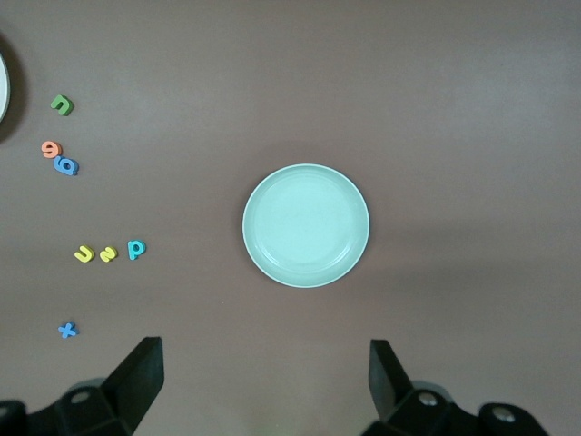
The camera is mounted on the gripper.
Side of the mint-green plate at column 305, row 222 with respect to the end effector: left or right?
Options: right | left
right
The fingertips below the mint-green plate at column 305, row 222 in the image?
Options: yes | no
yes
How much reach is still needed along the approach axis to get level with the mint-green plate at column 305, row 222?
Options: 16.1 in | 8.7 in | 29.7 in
16.1 in
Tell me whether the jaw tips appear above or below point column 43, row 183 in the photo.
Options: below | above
below
